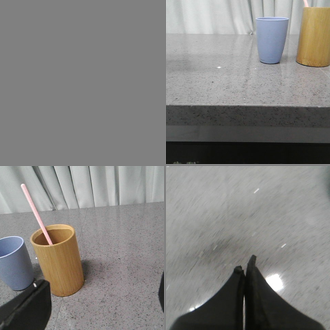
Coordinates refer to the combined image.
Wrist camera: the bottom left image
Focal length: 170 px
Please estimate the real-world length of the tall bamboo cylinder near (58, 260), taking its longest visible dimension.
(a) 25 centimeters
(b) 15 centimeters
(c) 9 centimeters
(b)
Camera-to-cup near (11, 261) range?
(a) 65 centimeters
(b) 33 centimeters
(b)
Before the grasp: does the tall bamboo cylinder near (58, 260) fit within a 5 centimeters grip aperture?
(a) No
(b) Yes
(a)
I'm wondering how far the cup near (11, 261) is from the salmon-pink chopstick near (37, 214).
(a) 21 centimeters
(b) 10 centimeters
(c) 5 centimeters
(b)
